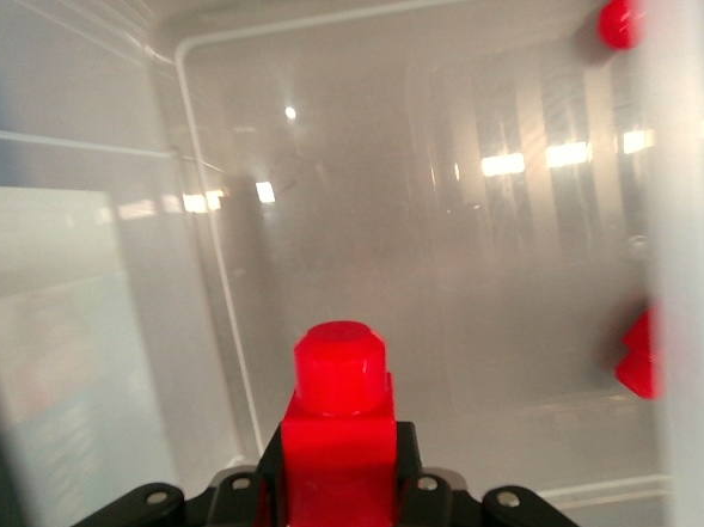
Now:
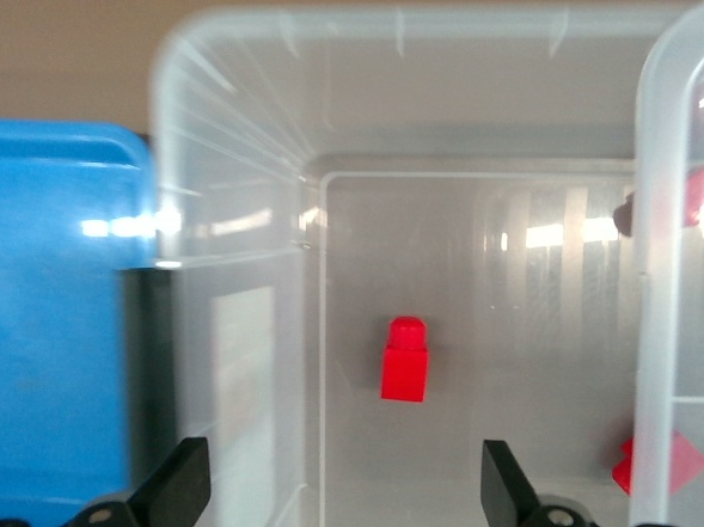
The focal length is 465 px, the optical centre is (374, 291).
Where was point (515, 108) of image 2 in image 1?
out of view
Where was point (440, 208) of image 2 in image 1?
[341, 66]
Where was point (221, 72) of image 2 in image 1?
out of view
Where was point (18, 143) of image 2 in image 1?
out of view
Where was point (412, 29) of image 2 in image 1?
out of view
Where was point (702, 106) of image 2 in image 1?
out of view
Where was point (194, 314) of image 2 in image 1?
out of view
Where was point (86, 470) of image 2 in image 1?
out of view
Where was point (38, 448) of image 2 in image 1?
out of view
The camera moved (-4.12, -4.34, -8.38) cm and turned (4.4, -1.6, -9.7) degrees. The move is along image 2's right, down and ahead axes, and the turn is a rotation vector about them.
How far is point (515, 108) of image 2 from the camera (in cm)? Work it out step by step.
Match in image 1: out of view, so can't triangulate
Depth ≈ 25.9 cm
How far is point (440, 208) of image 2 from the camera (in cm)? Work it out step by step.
Match in image 1: (341, 66)
Lens distortion: small
Corrected for the turn = (341, 66) rotated by (-4.4, 1.6, 9.7) degrees = (389, 107)
Shift in y = 107 - 208 = -101 px
Pixels from centre = 107 - 291 = -184 px
Depth = (focal length × move down - pixels from centre × move ahead) / shift = (465 × (-4.34) - (-184) × (-8.38)) / (-101) = (-2018.1 - 1541.92) / (-101) = -3560.02 / (-101) = 35.2 cm
